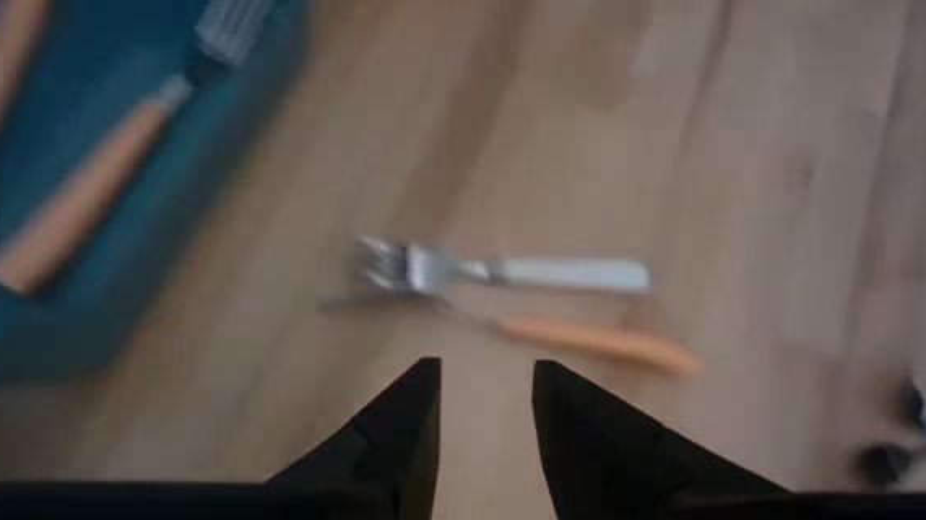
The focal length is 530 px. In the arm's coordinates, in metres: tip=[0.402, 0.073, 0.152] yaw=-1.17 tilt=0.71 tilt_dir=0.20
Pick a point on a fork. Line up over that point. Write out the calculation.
Fork: at (31, 257)
Going straight down, the gripper lands at: (417, 446)
Offset right in the picture ≈ -0.176 m
Offset up in the picture ≈ 0.077 m
Picture right, in the arm's axes = (cos(yaw), sin(yaw)) = (cos(-1.17), sin(-1.17)) = (0.390, -0.921)
Picture up, in the arm's axes = (-sin(yaw), cos(yaw)) = (0.921, 0.390)
Move = offset right × picture right + offset up × picture up = -0.176 × (0.390, -0.921) + 0.077 × (0.921, 0.390) = (0.002, 0.192) m
New position = tip + move = (0.402, 0.073) + (0.002, 0.192) = (0.404, 0.265) m
Length of the move = √(0.002² + 0.192²) = 0.192 m
Lined up to begin with (within 0.02 m)? 0.192 ≥ 0.02, so no
